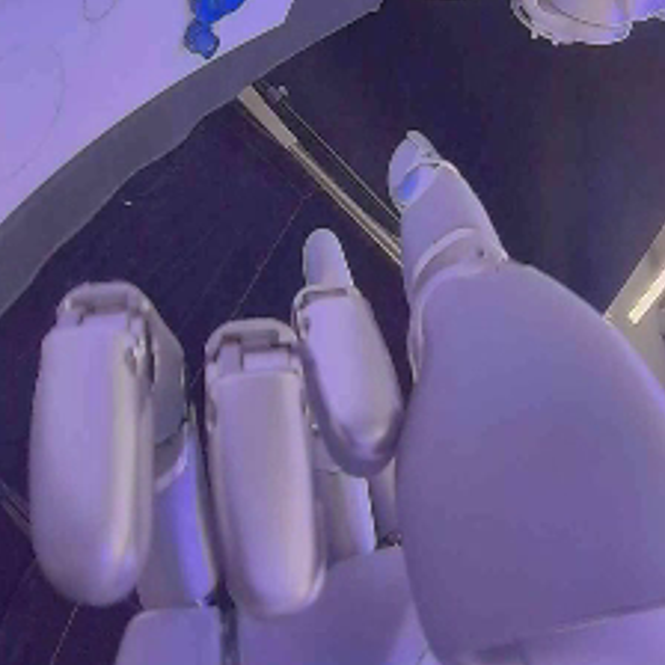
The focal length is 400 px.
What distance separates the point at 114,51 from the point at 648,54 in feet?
4.410

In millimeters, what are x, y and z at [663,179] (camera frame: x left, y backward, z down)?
(-1107, -1002, -424)

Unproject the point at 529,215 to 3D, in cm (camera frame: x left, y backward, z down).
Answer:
(-63.0, -116.1, -30.7)

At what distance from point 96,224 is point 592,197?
1.354m

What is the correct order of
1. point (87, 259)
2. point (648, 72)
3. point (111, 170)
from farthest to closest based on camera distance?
point (648, 72) > point (87, 259) > point (111, 170)

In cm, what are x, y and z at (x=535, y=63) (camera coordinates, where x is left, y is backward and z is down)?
(-54.9, -93.0, -62.1)

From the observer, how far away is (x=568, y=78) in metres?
0.929

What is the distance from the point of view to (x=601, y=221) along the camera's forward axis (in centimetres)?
112.2

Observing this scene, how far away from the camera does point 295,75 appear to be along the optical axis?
1.001m

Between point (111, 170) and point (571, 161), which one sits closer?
point (111, 170)

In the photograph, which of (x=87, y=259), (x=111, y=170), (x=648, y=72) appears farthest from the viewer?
(x=648, y=72)

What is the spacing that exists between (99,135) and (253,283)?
638mm

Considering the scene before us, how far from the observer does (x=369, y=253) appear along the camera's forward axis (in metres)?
0.978

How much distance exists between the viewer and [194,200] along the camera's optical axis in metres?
0.799

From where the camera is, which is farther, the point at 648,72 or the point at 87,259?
the point at 648,72

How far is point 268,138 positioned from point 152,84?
65.5cm

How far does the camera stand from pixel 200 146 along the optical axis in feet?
2.620

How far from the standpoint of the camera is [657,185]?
101.6 cm

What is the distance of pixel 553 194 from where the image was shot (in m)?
1.115

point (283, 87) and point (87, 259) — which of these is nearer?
point (87, 259)

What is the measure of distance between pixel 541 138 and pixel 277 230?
806 millimetres

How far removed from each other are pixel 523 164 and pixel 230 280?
0.892m

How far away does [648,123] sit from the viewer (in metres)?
0.928
